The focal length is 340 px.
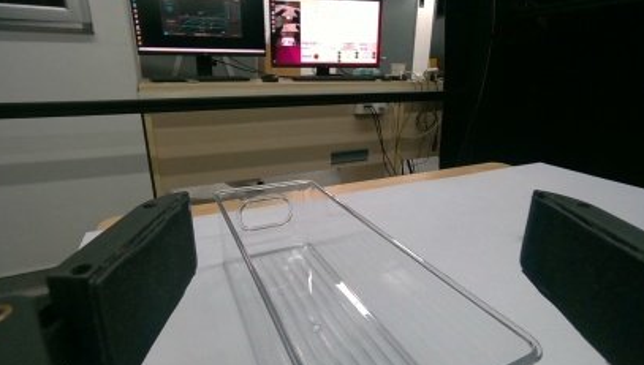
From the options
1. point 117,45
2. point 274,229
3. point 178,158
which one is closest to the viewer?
point 274,229

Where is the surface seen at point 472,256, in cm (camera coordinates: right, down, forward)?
(15.7, 7.8, 35.8)

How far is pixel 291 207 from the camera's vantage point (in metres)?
0.355

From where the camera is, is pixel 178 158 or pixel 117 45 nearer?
pixel 117 45

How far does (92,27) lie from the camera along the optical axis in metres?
1.129

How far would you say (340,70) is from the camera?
78.43 inches

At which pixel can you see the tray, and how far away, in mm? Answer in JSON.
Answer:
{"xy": [356, 302], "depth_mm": 284}

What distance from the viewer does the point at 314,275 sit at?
318 mm

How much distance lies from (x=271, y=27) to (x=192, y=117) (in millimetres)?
704

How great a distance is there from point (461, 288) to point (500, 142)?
5.397 ft

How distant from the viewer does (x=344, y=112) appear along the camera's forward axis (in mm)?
1641

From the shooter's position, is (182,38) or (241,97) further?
(182,38)

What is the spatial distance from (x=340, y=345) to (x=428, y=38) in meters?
4.880

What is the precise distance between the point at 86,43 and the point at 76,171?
17.78 inches

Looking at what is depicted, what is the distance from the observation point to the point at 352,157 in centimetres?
175.5

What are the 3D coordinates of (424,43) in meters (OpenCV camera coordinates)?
(1.354, -1.835, 4.515)

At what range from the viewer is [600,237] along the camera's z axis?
71 millimetres

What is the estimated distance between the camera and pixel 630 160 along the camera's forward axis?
1.185m
